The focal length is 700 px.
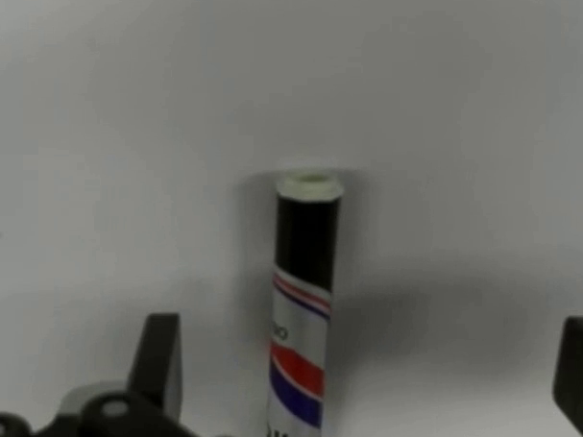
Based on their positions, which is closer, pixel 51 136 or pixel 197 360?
pixel 51 136

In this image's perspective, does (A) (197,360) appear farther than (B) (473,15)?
Yes

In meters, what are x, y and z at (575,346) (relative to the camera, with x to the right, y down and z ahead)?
(0.061, 0.028, 0.155)

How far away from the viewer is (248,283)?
0.19 meters

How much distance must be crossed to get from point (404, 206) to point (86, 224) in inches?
3.27

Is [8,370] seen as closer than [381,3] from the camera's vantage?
No

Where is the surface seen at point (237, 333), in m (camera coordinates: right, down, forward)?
(-0.015, 0.032, 0.195)

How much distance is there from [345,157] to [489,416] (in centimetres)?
9.1

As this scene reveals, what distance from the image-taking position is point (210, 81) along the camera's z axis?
0.565 feet

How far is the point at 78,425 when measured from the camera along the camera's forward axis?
0.11 meters

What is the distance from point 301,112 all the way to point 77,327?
0.276 feet

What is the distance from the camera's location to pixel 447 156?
0.18 meters

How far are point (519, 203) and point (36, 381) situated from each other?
5.55 inches

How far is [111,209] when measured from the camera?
7.08 inches

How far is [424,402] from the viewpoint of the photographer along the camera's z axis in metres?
0.21

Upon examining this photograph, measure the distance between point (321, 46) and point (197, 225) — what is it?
5.4cm

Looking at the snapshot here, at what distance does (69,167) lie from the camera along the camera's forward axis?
0.17 metres

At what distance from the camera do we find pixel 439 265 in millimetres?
193

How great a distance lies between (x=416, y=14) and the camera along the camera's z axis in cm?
17.2

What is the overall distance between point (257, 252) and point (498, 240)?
6.4 centimetres

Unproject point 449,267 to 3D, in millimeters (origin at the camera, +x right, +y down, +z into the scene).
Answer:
(43, 13, 194)
